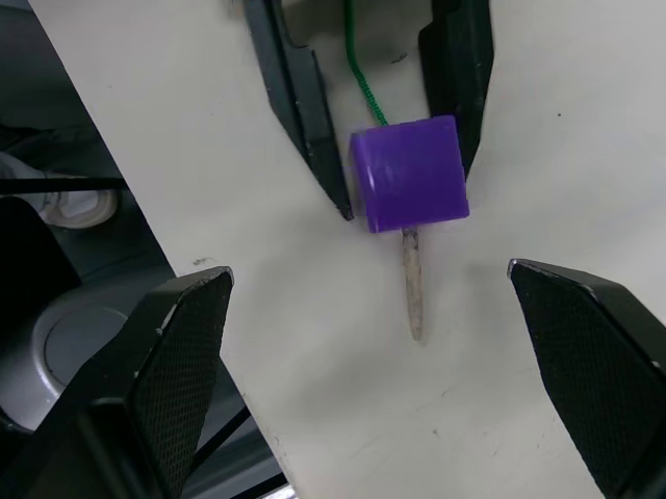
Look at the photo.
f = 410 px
Operator: How far is the point at column 619, row 378 from where the picture was taken?
A: 6.4 centimetres
B: 9.2 centimetres
C: 13.2 centimetres
D: 4.5 centimetres
Robot: A: 6.4 centimetres
Operator: Would the point at column 160, row 436 be farther from the viewpoint than the point at column 204, row 317?
A: Yes
B: No
Robot: B: No
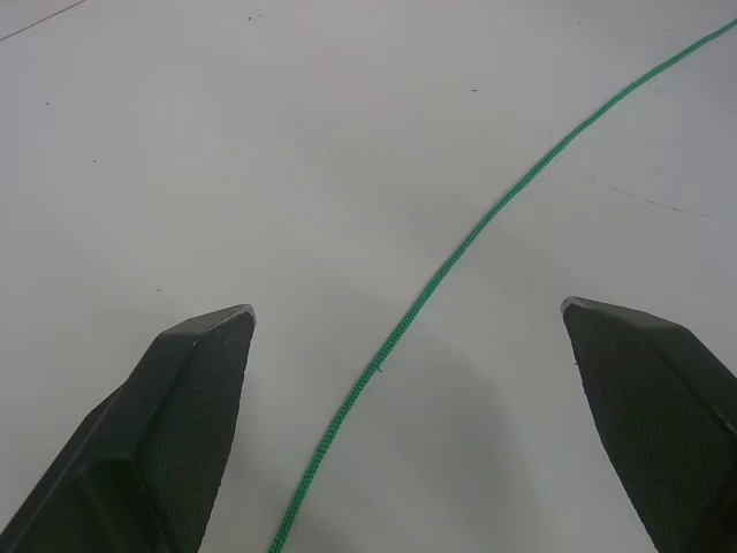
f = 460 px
Operator: How far is the point at column 189, row 512 from where the picture was taken?
A: 38.4 centimetres
B: 6.7 centimetres
C: 21.5 centimetres
D: 12.0 centimetres
Robot: B: 6.7 centimetres
Operator: Would the point at column 221, row 346 be farther from the viewpoint than the point at column 455, row 317?
A: Yes
B: No
Robot: B: No
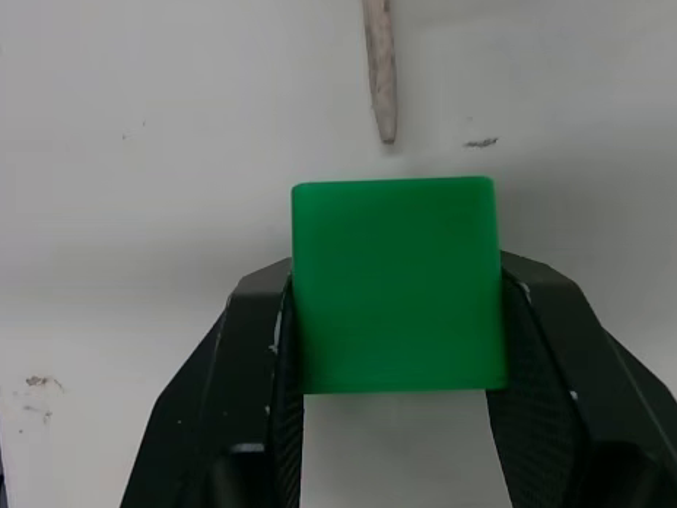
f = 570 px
Operator: How far is the point at column 372, row 288 from where the picture was taken?
A: 7.8 centimetres
B: 4.7 centimetres
Robot: A: 7.8 centimetres
Operator: Would the point at column 359, row 110 be farther from the viewpoint than the point at column 528, row 375?
A: No
B: Yes
Robot: B: Yes
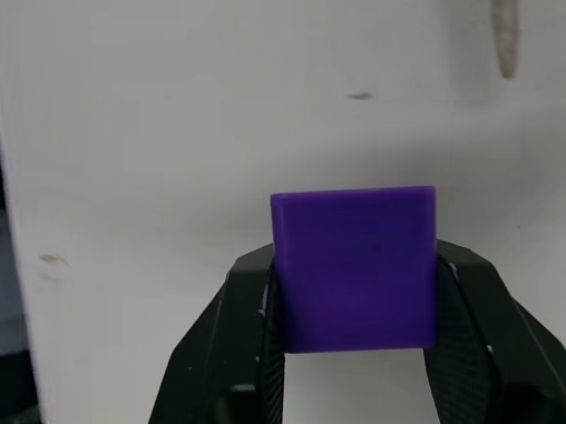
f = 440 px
Operator: How far is the point at column 191, row 387 from where the picture was taken?
A: 6.0 centimetres
B: 11.5 centimetres
C: 22.0 centimetres
Robot: A: 6.0 centimetres
Operator: Would the point at column 361, row 343 be farther from the viewpoint than the point at column 199, row 207?
A: No
B: Yes
Robot: A: No
